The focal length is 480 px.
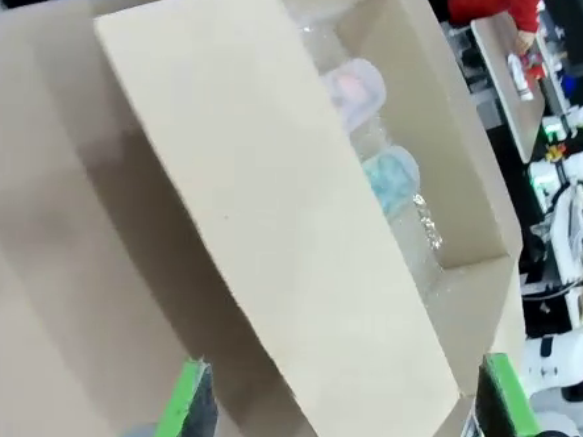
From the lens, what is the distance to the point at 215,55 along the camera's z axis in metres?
0.254

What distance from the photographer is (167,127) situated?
0.228m

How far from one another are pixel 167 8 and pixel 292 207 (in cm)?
13.2

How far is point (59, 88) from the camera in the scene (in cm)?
26.7

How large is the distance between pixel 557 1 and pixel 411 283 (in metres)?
4.626

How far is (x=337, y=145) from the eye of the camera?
30.3cm

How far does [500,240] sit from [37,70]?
506 millimetres

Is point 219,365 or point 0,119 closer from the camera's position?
point 0,119

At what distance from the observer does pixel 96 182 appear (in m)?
0.275

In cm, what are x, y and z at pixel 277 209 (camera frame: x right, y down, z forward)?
(-0.8, -0.5, 26.2)

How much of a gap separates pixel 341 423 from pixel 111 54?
23.8cm

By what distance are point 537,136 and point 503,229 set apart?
6.325 ft

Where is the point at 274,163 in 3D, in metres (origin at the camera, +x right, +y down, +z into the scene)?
(-0.010, -0.031, 0.267)

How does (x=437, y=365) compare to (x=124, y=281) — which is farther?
(x=437, y=365)

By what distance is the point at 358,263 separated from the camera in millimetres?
296

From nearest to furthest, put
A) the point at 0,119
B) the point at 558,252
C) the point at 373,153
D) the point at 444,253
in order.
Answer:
1. the point at 0,119
2. the point at 373,153
3. the point at 444,253
4. the point at 558,252

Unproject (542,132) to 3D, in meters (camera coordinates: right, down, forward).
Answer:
(1.329, -0.475, 2.276)

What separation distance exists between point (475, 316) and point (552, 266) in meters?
1.815

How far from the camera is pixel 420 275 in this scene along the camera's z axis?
524mm

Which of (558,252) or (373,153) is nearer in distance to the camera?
(373,153)

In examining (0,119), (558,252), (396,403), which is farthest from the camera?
(558,252)

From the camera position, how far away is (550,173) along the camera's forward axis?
177.1 centimetres

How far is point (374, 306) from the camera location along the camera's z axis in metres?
0.298
